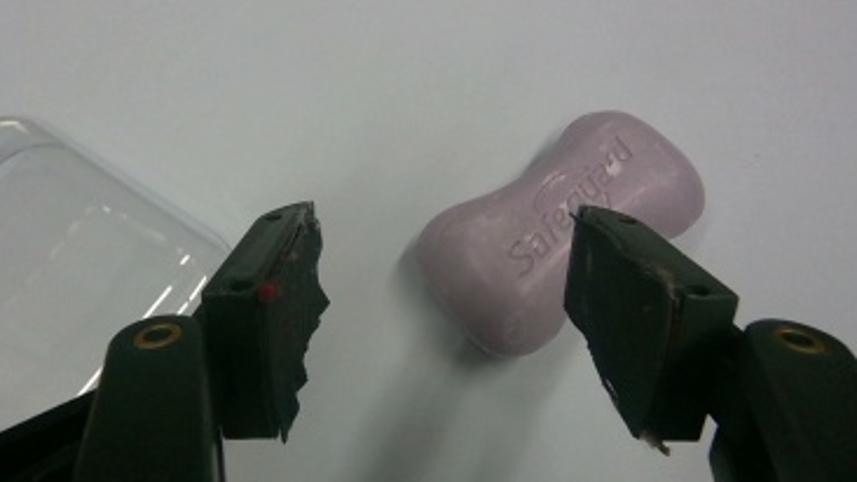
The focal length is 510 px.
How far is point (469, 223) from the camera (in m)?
0.15
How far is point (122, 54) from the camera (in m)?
0.23
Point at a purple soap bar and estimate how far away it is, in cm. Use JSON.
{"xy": [492, 246], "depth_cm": 14.5}
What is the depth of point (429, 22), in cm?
22.8
